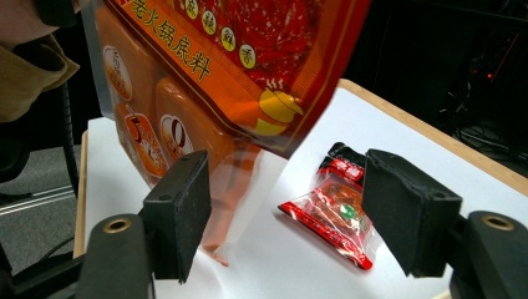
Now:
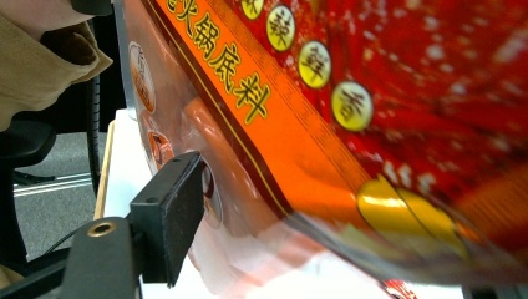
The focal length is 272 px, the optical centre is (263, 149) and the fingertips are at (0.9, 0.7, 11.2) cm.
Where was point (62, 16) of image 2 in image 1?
[33, 30]
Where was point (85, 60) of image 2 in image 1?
[55, 67]
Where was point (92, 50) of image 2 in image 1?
[60, 58]
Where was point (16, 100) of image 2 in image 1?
out of view
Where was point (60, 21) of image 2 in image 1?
[31, 34]
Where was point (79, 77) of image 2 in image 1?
[51, 83]
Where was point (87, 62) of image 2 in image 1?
[58, 69]
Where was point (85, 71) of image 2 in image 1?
[56, 77]
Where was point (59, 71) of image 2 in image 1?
[33, 78]
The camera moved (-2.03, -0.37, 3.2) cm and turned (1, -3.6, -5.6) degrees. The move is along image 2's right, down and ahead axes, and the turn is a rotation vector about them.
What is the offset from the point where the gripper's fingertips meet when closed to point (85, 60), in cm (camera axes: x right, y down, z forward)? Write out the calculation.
Same point in image 1: (55, 67)
Lens distortion: small
Corrected for the turn = (55, 67) rotated by (-1, 3.6, 5.6) degrees = (90, 57)
Shift in x = 90 - 85 = 5 px, too small to triangulate
Estimated depth ~ 24.4 cm
Right of the camera ~ -16.2 cm
Down from the camera ~ -8.1 cm
Offset = (right, down, depth) - fingertips = (-16.2, -8.1, 24.4) - (0.9, 0.7, 11.2) = (-17.1, -8.8, 13.2) cm
Between the fingers? no
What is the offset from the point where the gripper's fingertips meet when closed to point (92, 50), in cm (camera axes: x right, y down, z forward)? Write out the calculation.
Same point in image 1: (60, 58)
Lens distortion: small
Corrected for the turn = (60, 58) rotated by (-1, 3.6, 5.6) degrees = (96, 49)
Shift in x = 96 - 92 = 4 px, too small to triangulate
Estimated depth ~ 24.2 cm
Right of the camera ~ -15.4 cm
Down from the camera ~ -8.9 cm
Offset = (right, down, depth) - fingertips = (-15.4, -8.9, 24.2) - (0.9, 0.7, 11.2) = (-16.3, -9.6, 13.0) cm
Between the fingers? no
